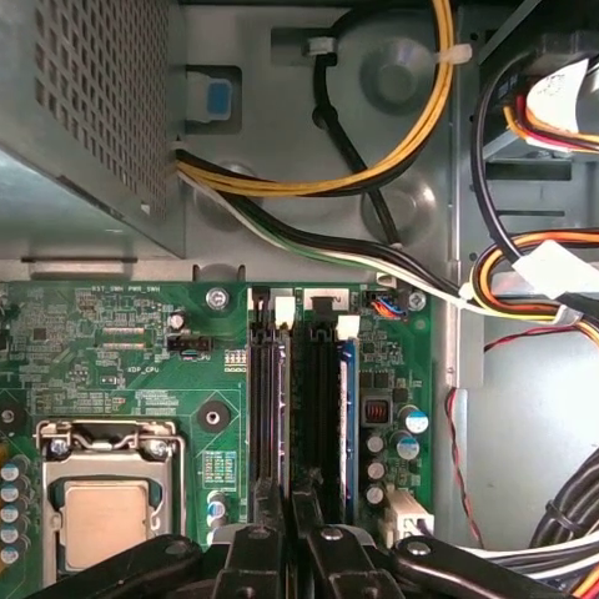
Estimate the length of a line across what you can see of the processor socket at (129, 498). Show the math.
True size: about 5.0 cm
Endpoints: (43, 503), (185, 496)
Apparent size = sqrt((185 - 43)^2 + (503 - 496)^2) = 142 px
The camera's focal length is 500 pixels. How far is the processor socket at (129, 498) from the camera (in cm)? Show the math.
Distance = focal length * true size / apparent size = 500 * 5.0 / 142 = 17.6 cm
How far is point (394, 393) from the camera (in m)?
0.178
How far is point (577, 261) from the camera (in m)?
0.103
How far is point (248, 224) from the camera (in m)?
0.173
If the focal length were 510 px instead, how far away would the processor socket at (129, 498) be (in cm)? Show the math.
Distance = focal length * true size / apparent size = 510 * 5.0 / 142 = 18.0 cm
